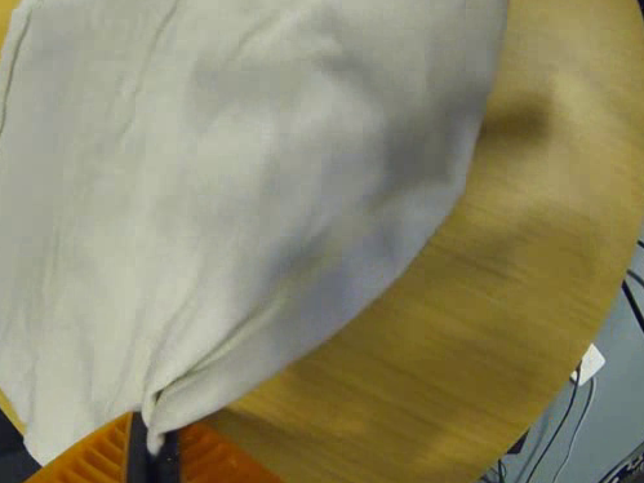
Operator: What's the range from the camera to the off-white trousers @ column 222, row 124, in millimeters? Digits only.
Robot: 137
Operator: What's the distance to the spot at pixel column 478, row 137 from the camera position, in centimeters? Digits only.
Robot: 11.4
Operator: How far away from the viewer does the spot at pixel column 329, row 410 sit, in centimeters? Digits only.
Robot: 13.1
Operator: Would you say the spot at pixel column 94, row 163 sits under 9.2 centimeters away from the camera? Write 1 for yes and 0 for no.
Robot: 0
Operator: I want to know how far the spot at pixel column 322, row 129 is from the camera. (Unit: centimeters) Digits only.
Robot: 11.8
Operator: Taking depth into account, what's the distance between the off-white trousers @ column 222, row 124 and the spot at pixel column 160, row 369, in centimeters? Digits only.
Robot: 10.3
